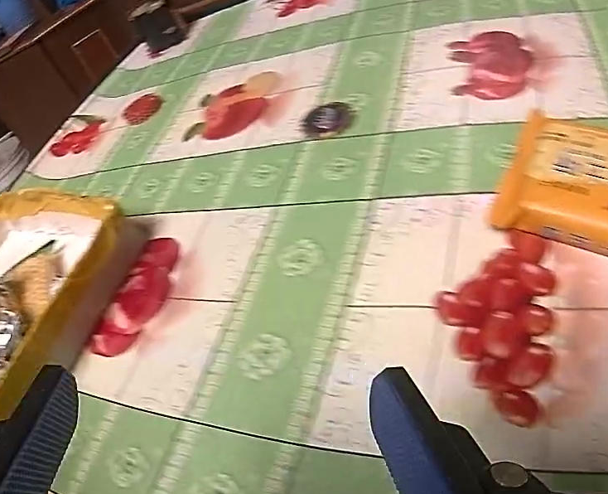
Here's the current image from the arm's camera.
Of the surface at [274, 28] and the surface at [543, 367], nearest the camera position is the surface at [543, 367].
The distance of the surface at [536, 75] from the surface at [27, 175] is about forty-six centimetres.
The surface at [178, 131] is more remote from the camera than the surface at [536, 75] by twelve centimetres.
The scene depth at the surface at [446, 235] is twenty-four centimetres.
The distance between the lens and the surface at [27, 175] is forty-five centimetres.
The surface at [329, 287] has a depth from the camera of twenty-five centimetres.
The direct distance between the surface at [274, 28] and the surface at [329, 287] works out to thirty-four centimetres.
distance from the surface at [178, 131] to the surface at [543, 367] is roughly thirty-four centimetres
